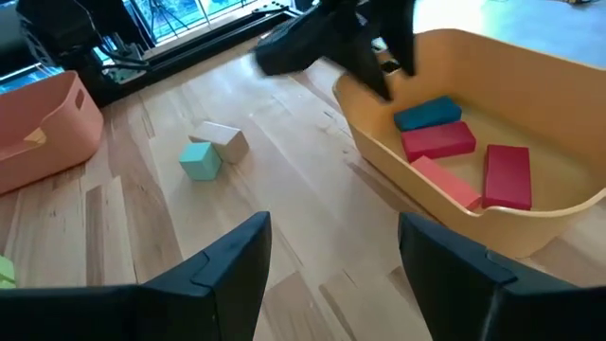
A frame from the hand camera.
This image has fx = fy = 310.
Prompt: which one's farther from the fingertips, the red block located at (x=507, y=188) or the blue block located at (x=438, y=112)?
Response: the blue block

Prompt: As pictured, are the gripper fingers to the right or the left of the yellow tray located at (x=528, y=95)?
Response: left

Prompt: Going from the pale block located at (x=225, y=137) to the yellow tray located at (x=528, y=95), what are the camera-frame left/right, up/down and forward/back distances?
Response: right by 0.278 metres / up by 0.028 metres / back by 0.078 metres

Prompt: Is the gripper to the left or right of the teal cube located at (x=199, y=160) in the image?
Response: right

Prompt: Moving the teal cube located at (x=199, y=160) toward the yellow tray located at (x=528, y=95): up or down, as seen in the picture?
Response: up

